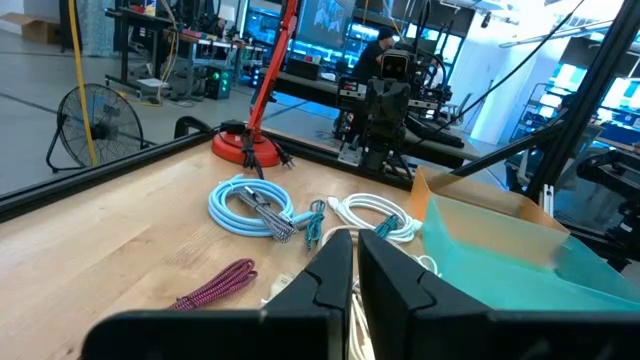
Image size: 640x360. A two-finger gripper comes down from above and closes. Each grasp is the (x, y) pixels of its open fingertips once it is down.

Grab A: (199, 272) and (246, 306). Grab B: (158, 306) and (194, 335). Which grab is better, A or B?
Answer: A

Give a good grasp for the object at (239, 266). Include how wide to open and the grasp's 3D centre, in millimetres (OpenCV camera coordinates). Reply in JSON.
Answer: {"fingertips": [[204, 278], [238, 301]], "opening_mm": 45, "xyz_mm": [-98, 103, 314]}

